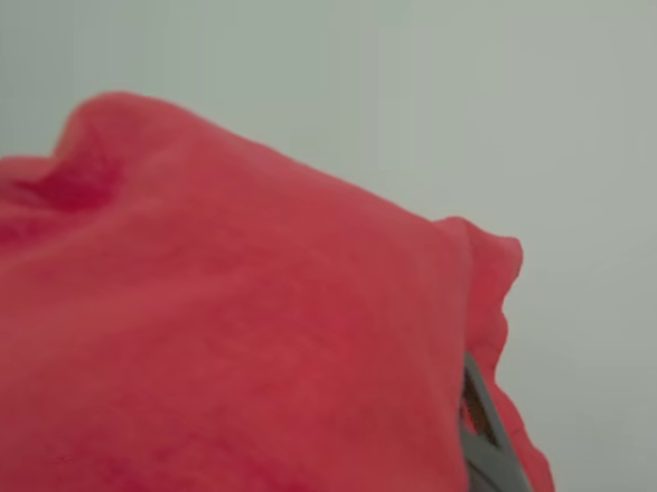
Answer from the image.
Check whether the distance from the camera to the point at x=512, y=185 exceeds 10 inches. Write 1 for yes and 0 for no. 1
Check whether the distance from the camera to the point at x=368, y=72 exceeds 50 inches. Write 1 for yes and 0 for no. 0
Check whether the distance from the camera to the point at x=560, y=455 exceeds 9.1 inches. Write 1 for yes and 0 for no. 1
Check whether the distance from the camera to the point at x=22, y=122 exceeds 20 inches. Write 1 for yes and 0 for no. 1
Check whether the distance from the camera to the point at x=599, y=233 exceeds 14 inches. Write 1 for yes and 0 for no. 1
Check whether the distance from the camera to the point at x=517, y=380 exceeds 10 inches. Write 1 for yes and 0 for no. 1
